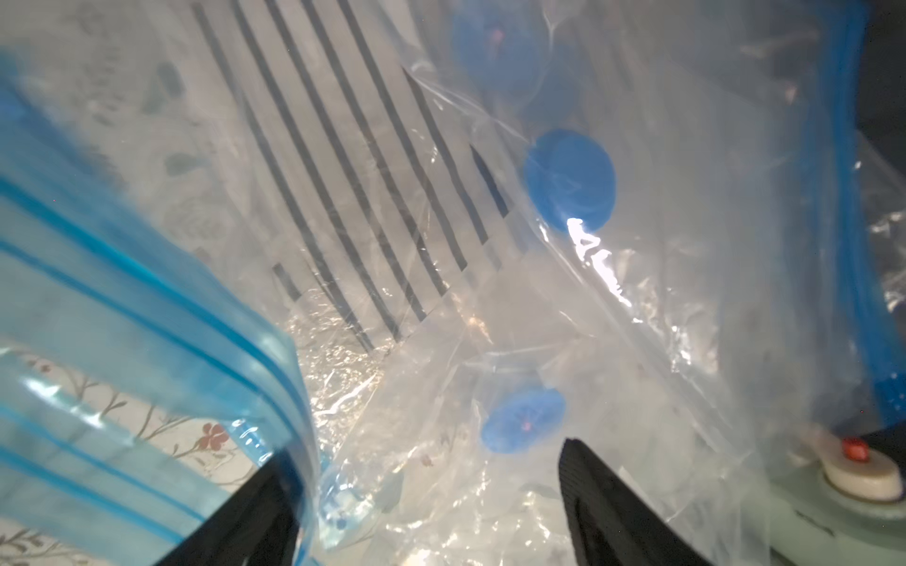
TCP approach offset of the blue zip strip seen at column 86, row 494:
40 millimetres
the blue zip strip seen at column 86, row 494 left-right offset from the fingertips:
191 millimetres to the left
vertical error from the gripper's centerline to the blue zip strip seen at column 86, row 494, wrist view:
85 millimetres down
